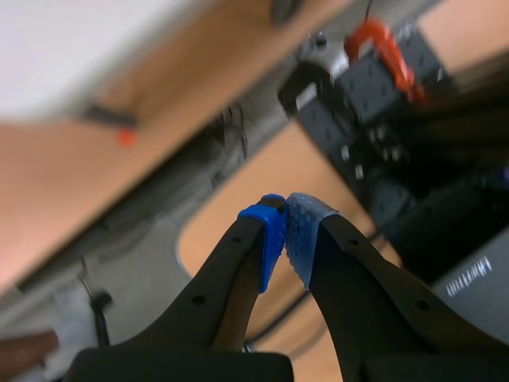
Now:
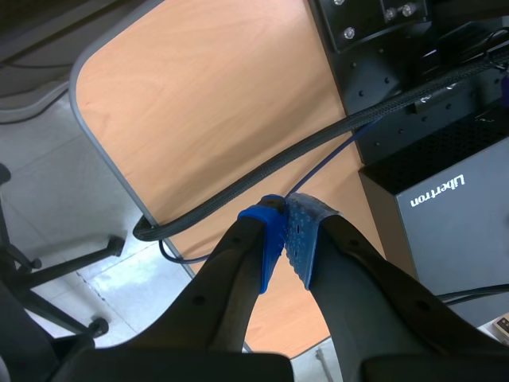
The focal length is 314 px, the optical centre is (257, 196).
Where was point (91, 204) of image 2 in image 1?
hidden
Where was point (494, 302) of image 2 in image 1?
out of view
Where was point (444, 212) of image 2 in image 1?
[485, 289]
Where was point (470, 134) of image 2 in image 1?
[489, 218]
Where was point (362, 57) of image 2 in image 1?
[378, 177]
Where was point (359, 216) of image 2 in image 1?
hidden
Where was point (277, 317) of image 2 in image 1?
out of view
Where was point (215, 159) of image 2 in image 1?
[282, 272]
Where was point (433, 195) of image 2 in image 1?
[469, 276]
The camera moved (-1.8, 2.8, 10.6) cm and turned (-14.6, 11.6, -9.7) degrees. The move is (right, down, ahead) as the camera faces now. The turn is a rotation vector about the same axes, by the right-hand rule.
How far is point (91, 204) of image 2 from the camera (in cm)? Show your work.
In image 1: hidden, so can't triangulate
Estimated depth ≈ 111.7 cm
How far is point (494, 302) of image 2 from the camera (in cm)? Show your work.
In image 1: out of view, so can't triangulate
Estimated depth ≈ 38.9 cm
